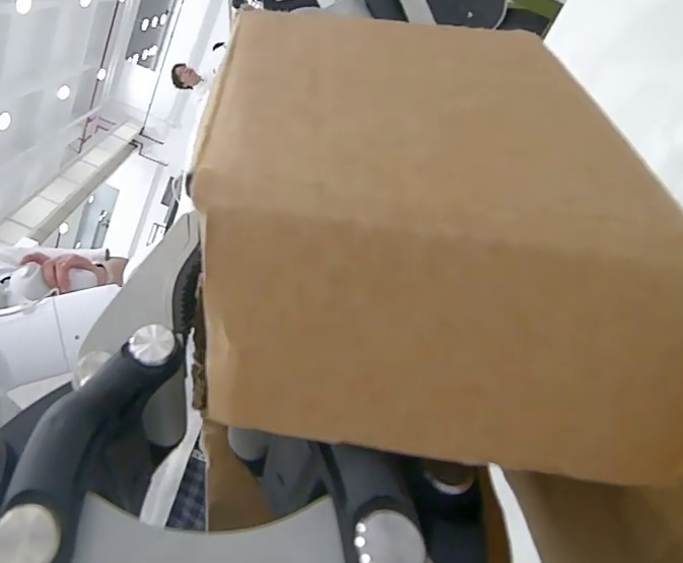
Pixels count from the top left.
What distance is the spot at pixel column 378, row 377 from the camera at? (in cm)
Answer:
7.2 centimetres
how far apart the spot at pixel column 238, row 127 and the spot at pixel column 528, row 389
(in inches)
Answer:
2.3 inches
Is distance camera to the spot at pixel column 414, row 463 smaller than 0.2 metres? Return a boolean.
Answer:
true
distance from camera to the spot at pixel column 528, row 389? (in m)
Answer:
0.075 metres
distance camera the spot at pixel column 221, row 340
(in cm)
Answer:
6.8 centimetres
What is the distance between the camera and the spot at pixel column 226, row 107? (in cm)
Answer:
8.1 centimetres
